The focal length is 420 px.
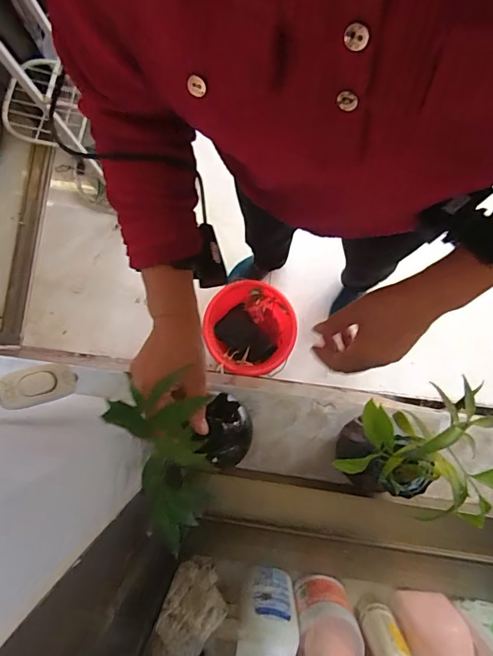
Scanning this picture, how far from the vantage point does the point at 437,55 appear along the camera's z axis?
0.208 m

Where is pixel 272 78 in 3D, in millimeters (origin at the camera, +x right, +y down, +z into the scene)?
(15, -148, 250)

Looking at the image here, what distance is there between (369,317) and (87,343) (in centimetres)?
113.0

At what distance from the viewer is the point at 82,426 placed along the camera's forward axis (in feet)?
1.142

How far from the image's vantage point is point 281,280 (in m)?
1.358

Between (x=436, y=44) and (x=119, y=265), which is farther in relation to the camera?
(x=119, y=265)

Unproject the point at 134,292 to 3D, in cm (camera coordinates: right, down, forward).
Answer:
(-37.1, -11.8, 139.3)

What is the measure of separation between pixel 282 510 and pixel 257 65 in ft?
1.857

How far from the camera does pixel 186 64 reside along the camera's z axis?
0.262 m

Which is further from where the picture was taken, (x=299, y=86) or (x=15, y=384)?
(x=15, y=384)

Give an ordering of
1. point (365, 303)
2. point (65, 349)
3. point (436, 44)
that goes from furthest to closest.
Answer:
1. point (65, 349)
2. point (365, 303)
3. point (436, 44)

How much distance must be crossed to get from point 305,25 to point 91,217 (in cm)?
136.0

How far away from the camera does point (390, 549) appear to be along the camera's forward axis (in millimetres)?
570

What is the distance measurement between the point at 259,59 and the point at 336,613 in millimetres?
494

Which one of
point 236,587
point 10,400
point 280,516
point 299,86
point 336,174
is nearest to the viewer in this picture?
point 299,86

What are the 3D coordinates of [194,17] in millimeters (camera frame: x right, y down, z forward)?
(-29, -172, 234)

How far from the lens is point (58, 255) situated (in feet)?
4.586

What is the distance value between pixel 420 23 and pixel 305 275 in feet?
3.833

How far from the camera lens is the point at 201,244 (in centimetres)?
45.8

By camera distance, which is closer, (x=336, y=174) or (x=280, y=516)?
(x=336, y=174)

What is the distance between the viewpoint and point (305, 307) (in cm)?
137.1

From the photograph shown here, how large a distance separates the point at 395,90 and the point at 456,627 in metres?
0.512

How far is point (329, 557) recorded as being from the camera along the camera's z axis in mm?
571
